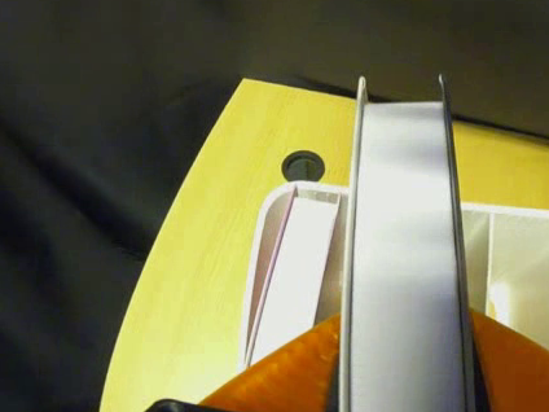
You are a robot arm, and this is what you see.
How much distance separates the camera from pixel (282,12)? I need it in centimeters.
40.3 cm
Is pixel (87,56) or pixel (364,372) the nearer one?
pixel (364,372)
Could you estimate how far pixel (166,160) is from the camera? I need it in centimeters.
65.5 cm
Pixel (521,235) vs pixel (411,128), which is nearer the lens?
pixel (411,128)
Distance of pixel (282,12) relative to pixel (364,372)? I need it in centimeters.
41.4 cm
From the camera, how far is pixel (293,112)? I need it in centimeters.
55.5 cm
For the log: distance between pixel (166,160) and pixel (521,235)? I need it in centimeters.
52.9 cm
What is the distance between pixel (87,56) and pixel (293,112), measured point to point? I need it in centimeters.
29.1 cm
